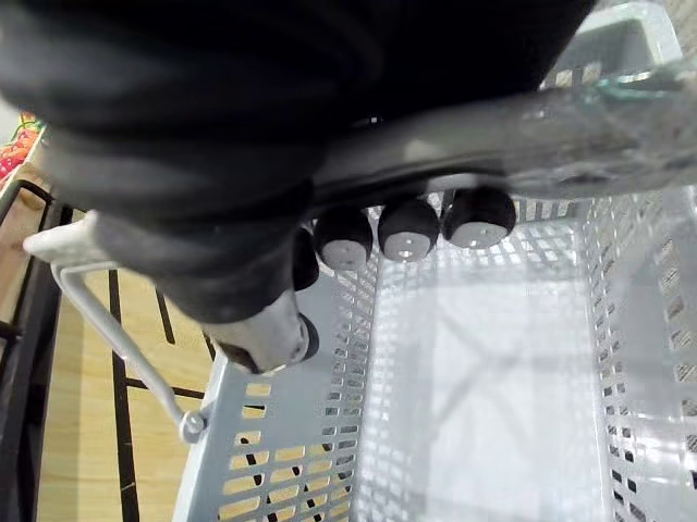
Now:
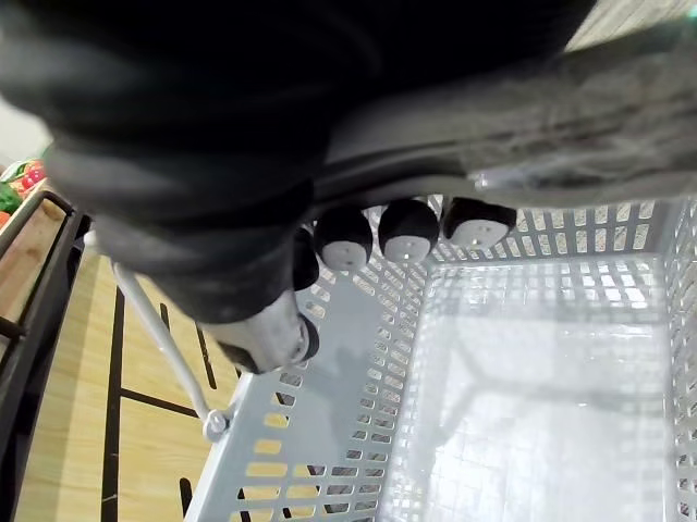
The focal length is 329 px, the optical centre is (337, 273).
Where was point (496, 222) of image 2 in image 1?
on the gripper
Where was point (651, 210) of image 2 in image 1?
hidden
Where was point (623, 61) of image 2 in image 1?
on the gripper
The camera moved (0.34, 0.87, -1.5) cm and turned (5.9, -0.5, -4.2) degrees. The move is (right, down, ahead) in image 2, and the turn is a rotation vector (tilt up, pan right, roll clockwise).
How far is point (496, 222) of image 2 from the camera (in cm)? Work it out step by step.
Match in image 1: it moves with the camera, so can't triangulate
Estimated depth ≈ 8.9 cm
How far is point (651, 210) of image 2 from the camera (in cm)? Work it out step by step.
Match in image 1: hidden, so can't triangulate
Estimated depth ≈ 24.1 cm
